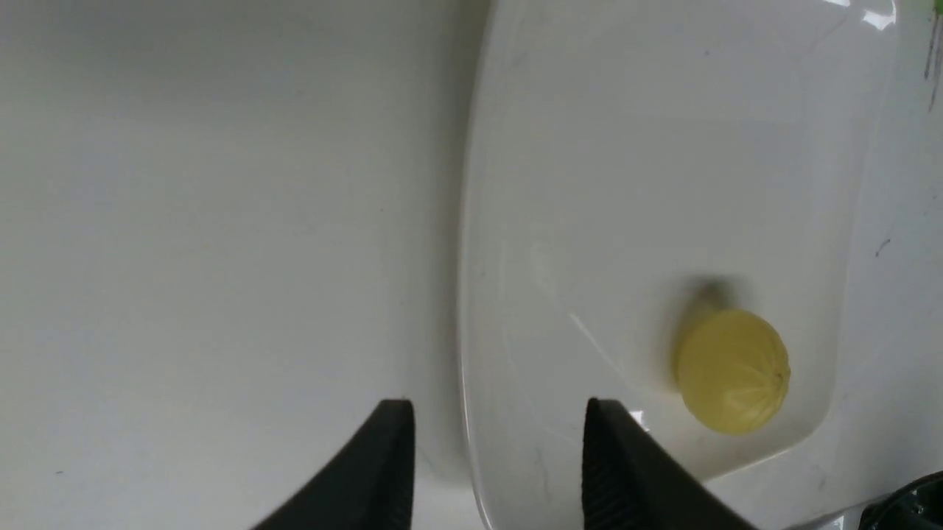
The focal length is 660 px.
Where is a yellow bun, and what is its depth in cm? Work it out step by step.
Pixel: (734, 371)
Endpoints: (706, 318), (760, 426)
Size in pixels = √((760 − 706)² + (426 − 318)²) = 121 px
Actual size ≈ 5.2 cm
Depth = focal length × actual size ÷ size in pixels = 660 × 5.2 ÷ 121 = 28.4 cm
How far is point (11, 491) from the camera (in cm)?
17.0
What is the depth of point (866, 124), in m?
0.36
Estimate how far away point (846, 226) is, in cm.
36.7
